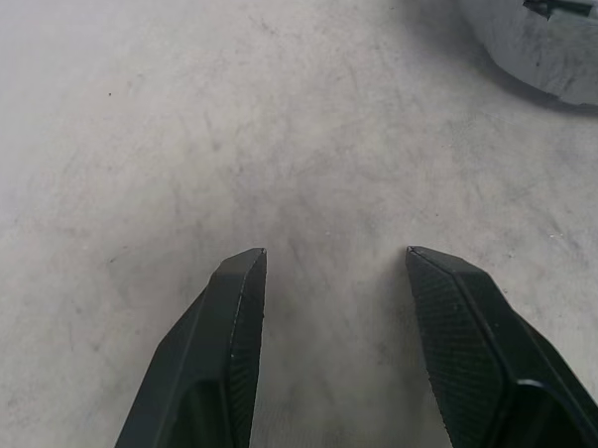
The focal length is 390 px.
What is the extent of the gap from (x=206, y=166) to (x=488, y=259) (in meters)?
0.086

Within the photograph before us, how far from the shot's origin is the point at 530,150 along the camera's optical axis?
0.113 meters

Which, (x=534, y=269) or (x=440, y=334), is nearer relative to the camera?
(x=440, y=334)

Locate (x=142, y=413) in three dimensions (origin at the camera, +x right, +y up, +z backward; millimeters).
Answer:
(-23, -28, -57)

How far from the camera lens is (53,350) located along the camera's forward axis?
10.3 centimetres

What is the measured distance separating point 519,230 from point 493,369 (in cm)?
5.5

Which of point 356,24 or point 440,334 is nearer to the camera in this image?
point 440,334

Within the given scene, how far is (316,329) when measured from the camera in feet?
0.320

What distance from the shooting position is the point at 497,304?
0.226 ft

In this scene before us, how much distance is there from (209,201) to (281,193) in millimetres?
22

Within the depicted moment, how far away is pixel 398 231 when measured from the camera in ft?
0.353

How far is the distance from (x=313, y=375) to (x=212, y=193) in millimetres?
61

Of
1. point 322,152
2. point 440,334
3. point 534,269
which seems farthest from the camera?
point 322,152

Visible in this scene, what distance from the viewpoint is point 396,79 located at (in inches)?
5.09

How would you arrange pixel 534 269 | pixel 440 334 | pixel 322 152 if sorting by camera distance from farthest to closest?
pixel 322 152
pixel 534 269
pixel 440 334

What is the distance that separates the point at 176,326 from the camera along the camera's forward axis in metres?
0.069

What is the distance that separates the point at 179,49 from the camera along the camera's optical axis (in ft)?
0.491

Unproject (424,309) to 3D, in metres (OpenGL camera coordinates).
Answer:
(0.029, -0.020, -0.091)

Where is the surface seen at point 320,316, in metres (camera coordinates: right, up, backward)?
(0.005, -0.024, -0.099)

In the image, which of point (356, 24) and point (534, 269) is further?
point (356, 24)

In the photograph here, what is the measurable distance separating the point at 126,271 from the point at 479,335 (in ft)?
0.303

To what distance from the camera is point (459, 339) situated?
71 mm

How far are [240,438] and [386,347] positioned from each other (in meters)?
0.041
